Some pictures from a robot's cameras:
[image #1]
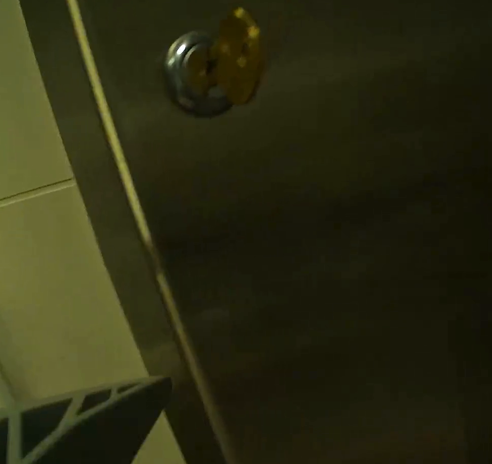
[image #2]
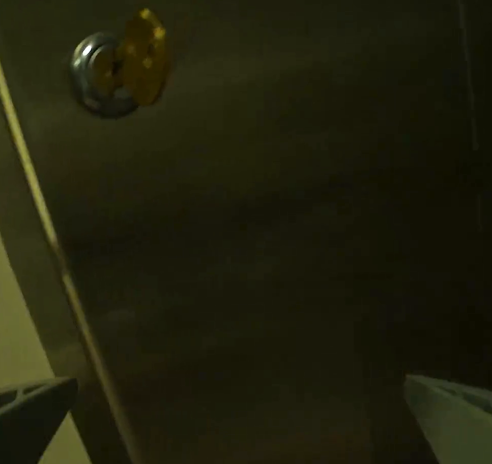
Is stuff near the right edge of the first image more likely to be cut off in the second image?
No

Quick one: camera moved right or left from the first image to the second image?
Right

